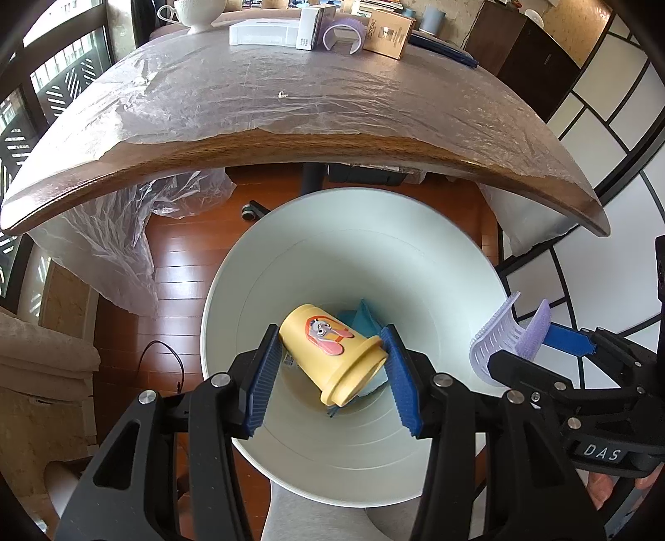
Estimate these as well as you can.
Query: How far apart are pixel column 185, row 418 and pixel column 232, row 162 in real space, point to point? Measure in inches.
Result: Approximately 4.4 inches
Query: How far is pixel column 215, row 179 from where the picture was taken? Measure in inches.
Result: Approximately 21.2 inches
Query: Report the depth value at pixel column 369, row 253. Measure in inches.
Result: Approximately 11.8 inches
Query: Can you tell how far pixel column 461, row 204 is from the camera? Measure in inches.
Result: Approximately 49.6 inches
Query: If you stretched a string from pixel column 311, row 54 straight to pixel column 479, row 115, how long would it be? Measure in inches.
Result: Approximately 6.6 inches
